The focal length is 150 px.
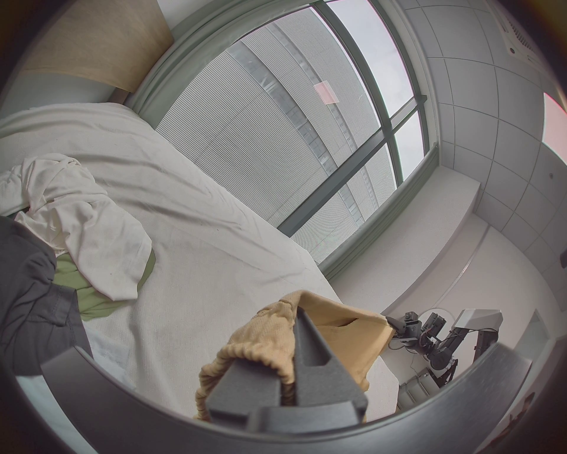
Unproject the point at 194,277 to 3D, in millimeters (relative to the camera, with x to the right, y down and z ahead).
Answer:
(-188, 107, 287)

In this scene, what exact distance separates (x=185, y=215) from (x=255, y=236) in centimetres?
40.7

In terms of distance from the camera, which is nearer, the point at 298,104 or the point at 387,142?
the point at 298,104

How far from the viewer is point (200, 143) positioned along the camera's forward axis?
0.868 m

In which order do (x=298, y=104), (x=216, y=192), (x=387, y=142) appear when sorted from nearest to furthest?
(x=216, y=192) → (x=298, y=104) → (x=387, y=142)

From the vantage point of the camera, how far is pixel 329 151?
1.285m

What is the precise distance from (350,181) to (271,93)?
107.2 cm

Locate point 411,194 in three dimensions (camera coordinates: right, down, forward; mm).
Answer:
(1881, -480, 1801)

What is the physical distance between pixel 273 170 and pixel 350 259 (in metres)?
1.526

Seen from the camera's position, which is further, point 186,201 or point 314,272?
point 314,272

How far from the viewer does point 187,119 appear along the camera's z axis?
758 mm

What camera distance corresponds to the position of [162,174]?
0.446m

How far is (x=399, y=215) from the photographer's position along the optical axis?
6.217ft

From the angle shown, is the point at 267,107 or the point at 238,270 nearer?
the point at 238,270

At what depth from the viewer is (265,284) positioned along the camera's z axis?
492 millimetres

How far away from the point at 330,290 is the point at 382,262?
113.0 cm

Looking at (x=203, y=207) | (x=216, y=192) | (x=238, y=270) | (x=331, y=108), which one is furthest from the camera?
(x=331, y=108)

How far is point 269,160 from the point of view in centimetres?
112.9

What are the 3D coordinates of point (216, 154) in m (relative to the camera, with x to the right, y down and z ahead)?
(-0.458, -0.505, 0.954)

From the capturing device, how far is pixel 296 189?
1.363 meters

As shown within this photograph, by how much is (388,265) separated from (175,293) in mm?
2191

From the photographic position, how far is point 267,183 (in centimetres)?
122.4

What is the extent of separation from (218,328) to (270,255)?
489 millimetres
